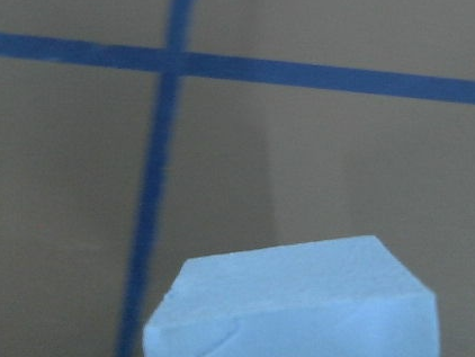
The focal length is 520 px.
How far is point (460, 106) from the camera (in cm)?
21.7
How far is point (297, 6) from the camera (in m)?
0.216
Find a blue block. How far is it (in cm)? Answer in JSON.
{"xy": [326, 320], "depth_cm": 10.4}
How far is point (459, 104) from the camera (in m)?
0.217
